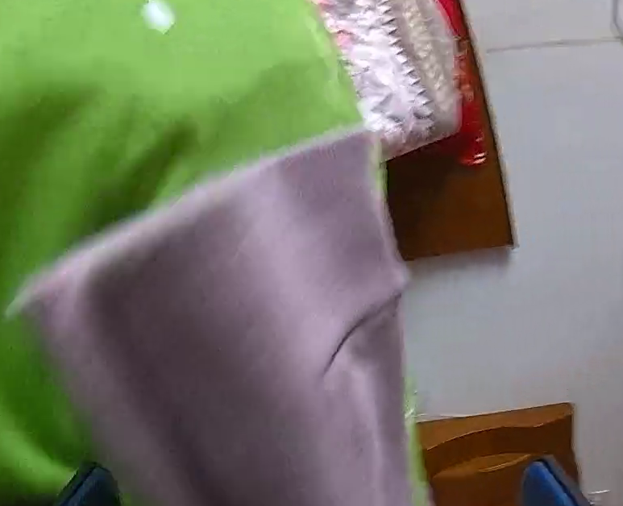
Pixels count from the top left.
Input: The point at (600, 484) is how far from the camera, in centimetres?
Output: Close to 162.8 centimetres.
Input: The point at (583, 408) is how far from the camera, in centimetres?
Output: Maybe 159.8 centimetres.
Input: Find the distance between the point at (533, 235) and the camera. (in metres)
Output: 1.549 metres, roughly.
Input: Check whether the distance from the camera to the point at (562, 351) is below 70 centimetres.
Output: nope
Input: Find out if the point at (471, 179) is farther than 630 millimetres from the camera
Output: yep
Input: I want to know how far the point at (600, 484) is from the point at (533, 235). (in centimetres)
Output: roughly 108.8 centimetres
